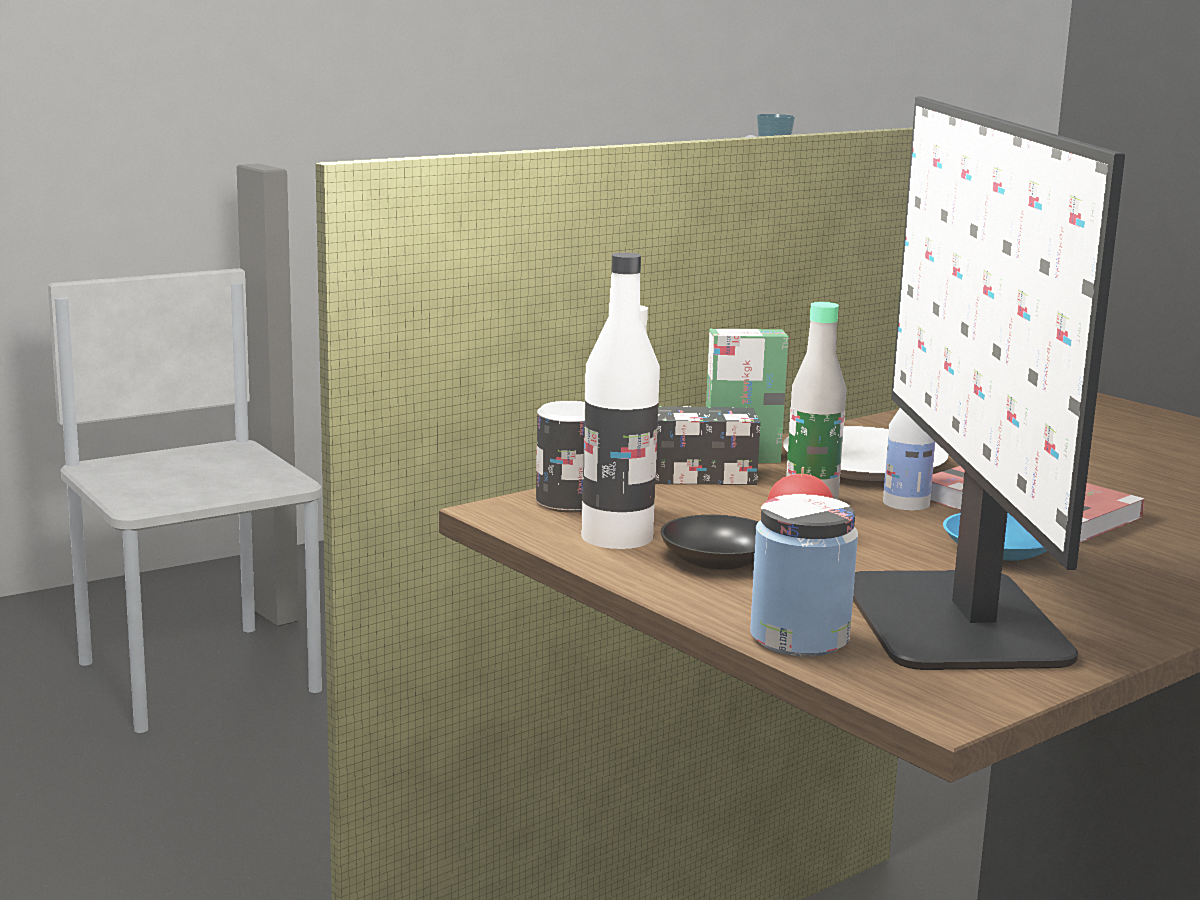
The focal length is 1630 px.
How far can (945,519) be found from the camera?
1819 mm

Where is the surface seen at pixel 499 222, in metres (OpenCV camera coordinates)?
(-0.125, -0.283, 2.035)

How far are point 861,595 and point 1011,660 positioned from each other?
0.589 ft

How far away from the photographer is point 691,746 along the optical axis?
8.201 feet

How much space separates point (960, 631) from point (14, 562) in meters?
3.04

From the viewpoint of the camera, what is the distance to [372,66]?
415.2cm

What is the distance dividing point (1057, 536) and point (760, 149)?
114.5 cm

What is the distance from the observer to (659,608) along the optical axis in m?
1.54

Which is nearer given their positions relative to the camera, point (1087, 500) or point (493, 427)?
point (1087, 500)

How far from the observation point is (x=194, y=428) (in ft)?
13.57

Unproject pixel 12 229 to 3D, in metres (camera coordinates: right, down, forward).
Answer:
(-1.354, -0.508, 3.768)

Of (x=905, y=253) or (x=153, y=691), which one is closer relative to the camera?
(x=905, y=253)

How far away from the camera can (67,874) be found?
109.76 inches

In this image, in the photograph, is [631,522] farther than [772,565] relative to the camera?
Yes

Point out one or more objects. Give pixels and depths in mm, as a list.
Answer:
- box (707, 445): 1903 mm

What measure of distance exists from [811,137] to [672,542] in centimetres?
92.7

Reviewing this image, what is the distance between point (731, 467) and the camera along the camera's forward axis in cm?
191.2

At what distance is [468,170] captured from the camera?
1987 mm
